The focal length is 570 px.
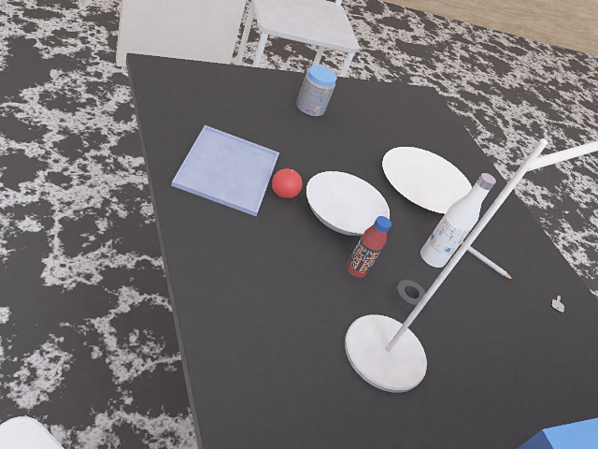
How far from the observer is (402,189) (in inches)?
53.77

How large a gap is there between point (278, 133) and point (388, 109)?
411 mm

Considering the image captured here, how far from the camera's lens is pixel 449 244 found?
1.175 m

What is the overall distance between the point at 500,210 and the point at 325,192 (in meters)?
0.492

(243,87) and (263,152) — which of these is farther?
(243,87)

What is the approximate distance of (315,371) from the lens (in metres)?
0.943

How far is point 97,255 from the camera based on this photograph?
1800 mm

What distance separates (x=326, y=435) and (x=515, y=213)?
2.824 feet

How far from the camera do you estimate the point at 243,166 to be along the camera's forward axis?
1255 millimetres

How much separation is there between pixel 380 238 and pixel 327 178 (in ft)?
0.848

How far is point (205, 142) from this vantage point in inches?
50.15

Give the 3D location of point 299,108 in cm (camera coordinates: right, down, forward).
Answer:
(0.1, -30.5, 148.7)

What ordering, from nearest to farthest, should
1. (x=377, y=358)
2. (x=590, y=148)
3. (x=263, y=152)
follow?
(x=590, y=148) → (x=377, y=358) → (x=263, y=152)

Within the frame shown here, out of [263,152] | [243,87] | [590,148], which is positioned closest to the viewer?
[590,148]

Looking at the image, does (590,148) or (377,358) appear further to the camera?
(377,358)

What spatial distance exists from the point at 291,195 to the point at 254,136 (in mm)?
231

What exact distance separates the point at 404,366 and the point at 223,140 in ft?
2.110

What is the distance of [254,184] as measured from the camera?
122.5 cm

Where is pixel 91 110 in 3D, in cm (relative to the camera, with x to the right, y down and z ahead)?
(-84.4, -46.1, 229.0)

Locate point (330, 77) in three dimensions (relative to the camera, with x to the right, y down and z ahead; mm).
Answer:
(79, -373, 1442)

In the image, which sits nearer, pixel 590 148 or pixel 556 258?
pixel 590 148

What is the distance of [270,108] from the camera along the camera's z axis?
1.462 metres

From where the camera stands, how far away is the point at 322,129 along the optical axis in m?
1.466
